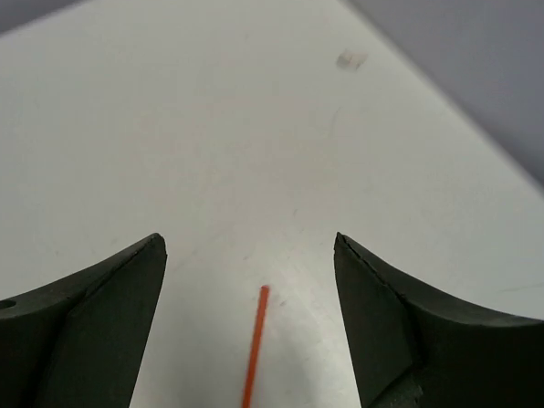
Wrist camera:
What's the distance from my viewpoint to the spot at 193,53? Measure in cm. The depth is 42.3 cm.
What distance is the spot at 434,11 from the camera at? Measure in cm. Maybe 33.9 cm.
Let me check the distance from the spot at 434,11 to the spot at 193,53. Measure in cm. Best guess: 26.1 cm.
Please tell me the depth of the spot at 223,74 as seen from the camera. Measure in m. It's about 0.408 m away.
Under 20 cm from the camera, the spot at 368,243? no
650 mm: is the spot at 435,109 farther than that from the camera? no
